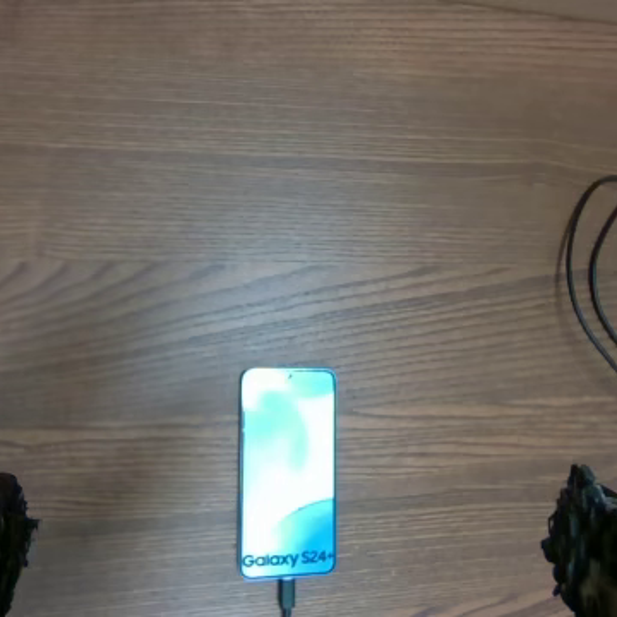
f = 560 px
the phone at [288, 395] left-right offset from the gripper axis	Left: 9mm
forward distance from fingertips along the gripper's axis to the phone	294mm
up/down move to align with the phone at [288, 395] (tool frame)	Down: 181mm
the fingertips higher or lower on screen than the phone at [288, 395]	Lower
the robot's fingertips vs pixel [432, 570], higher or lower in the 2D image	Higher
